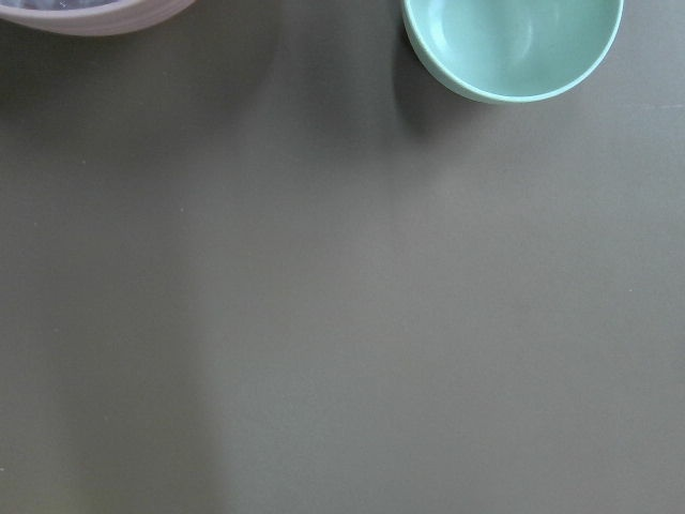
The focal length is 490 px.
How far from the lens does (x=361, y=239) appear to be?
334 mm

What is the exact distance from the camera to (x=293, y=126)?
1.069 feet

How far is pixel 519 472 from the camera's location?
0.355 m

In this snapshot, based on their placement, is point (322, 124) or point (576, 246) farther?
point (576, 246)

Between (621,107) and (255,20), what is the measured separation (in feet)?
0.856

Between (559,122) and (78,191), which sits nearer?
(78,191)

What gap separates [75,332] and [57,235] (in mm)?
63

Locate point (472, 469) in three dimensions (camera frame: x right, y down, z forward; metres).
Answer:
(0.091, 0.152, 0.351)

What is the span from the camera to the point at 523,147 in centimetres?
34.5

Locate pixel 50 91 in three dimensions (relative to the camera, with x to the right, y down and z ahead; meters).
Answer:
(-0.183, -0.102, 0.307)

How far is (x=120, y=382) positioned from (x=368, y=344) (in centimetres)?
16.4

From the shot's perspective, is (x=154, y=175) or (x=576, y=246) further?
(x=576, y=246)

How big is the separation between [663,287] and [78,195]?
409 mm

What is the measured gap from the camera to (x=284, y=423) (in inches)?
13.15

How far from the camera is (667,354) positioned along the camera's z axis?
0.364m

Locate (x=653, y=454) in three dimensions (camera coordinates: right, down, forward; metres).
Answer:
(0.231, 0.148, 0.367)

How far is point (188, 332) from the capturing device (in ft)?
1.063

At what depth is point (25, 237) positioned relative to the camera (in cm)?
31.0

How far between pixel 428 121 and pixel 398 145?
0.086 feet

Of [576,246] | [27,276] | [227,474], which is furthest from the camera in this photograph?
[576,246]

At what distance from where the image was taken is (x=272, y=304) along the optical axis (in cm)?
33.0

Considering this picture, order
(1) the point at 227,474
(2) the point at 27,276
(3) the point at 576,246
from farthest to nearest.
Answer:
1. (3) the point at 576,246
2. (1) the point at 227,474
3. (2) the point at 27,276
